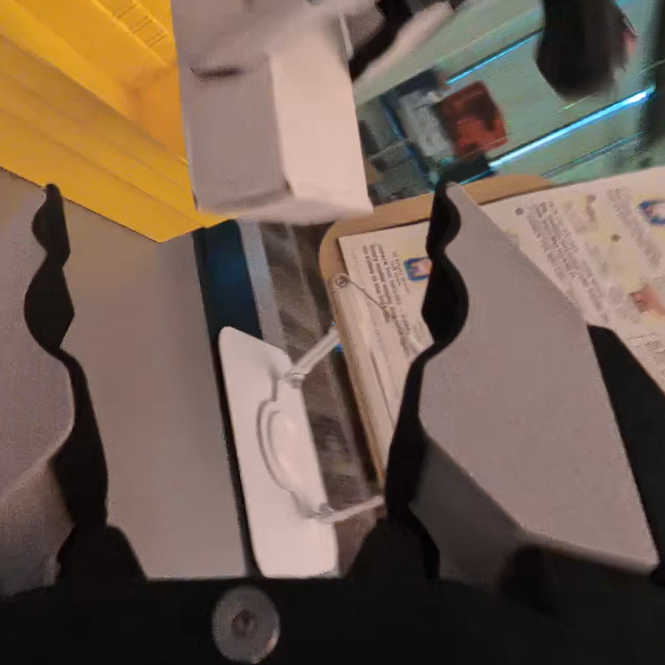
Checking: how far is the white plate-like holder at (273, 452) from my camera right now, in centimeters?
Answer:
~56.6 centimeters
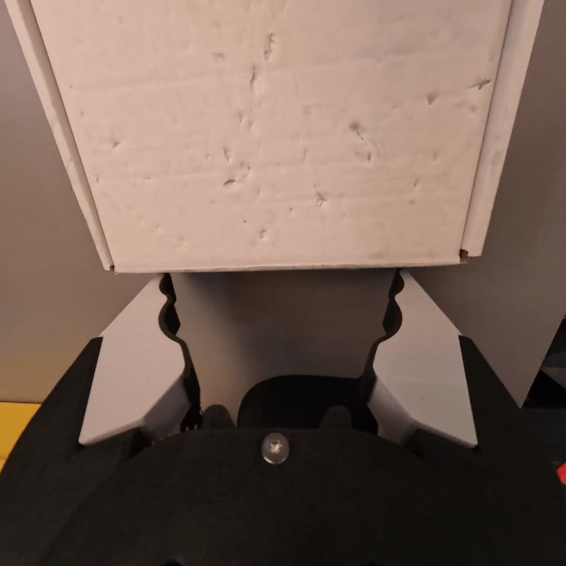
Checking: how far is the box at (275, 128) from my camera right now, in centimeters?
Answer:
~8.2 centimeters
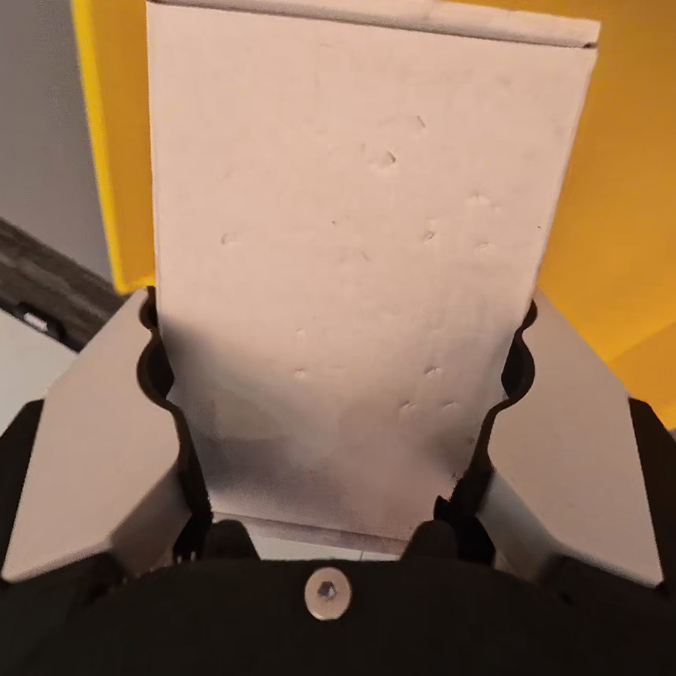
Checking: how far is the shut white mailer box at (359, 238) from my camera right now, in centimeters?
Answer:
~10.4 centimeters
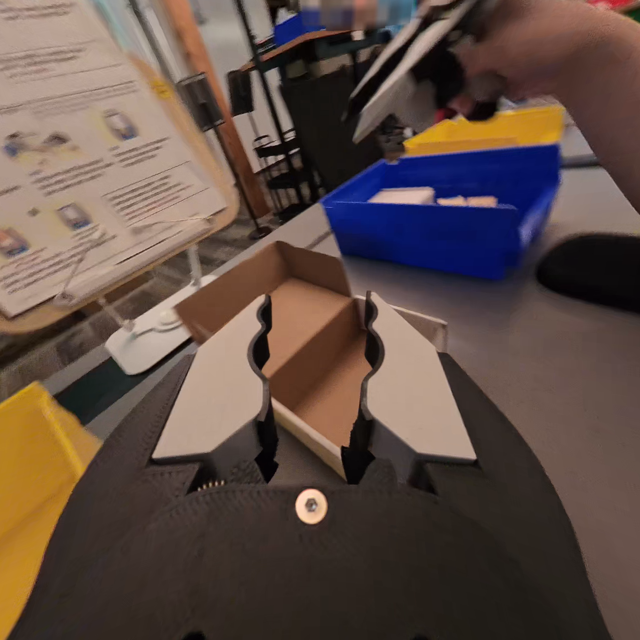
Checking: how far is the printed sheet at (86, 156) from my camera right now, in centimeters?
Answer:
~31.2 centimeters
